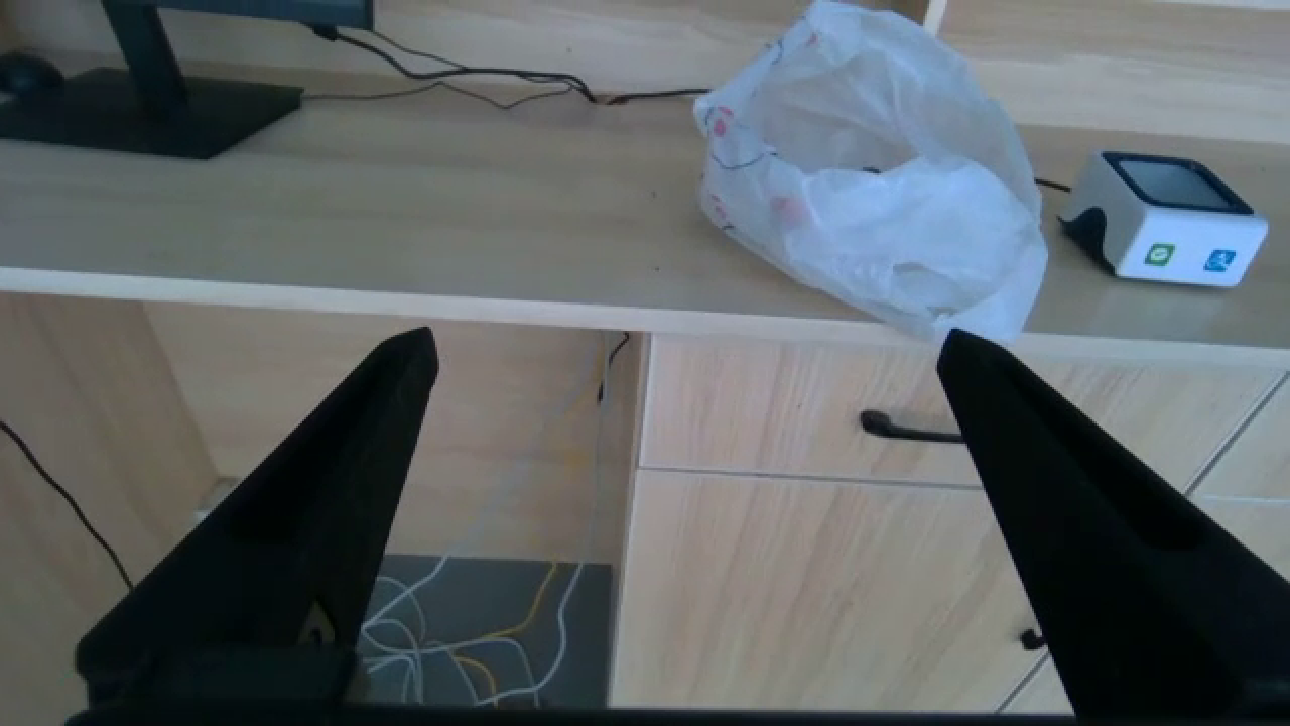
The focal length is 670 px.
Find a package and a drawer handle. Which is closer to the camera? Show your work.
Package: at (871, 178), depth: about 38.2 cm
Drawer handle: at (875, 422), depth: about 48.7 cm
Compare the depths: 38.2 < 48.7
Answer: package
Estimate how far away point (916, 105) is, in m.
0.59
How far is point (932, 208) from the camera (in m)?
0.39
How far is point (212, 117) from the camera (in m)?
0.62
